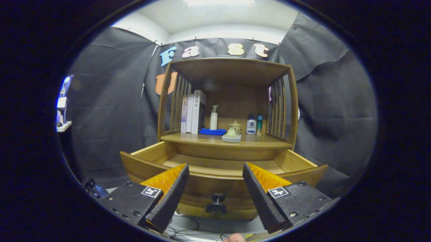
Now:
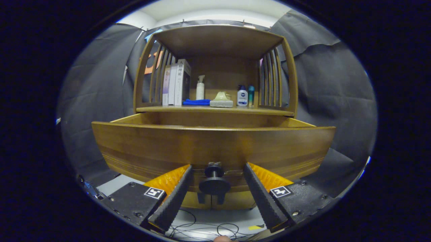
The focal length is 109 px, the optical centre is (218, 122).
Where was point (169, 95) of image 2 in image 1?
[186, 124]
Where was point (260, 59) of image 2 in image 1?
[269, 88]
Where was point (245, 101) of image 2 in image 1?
[254, 130]
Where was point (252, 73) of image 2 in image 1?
[261, 101]
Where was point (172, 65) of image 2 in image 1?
[189, 95]
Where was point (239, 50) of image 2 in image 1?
[250, 80]
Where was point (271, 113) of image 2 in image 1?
[272, 147]
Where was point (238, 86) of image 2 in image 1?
[248, 116]
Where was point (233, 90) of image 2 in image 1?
[244, 119]
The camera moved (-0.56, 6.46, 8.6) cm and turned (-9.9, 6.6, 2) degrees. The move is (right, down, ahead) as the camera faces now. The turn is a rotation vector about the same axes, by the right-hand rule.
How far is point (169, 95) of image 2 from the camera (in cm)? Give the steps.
Same point in image 1: (186, 124)
Lens distortion: too large to triangulate
Estimated depth ≈ 46.4 cm
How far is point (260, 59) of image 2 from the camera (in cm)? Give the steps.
Same point in image 1: (269, 88)
Lens distortion: too large to triangulate
Estimated depth ≈ 53.0 cm
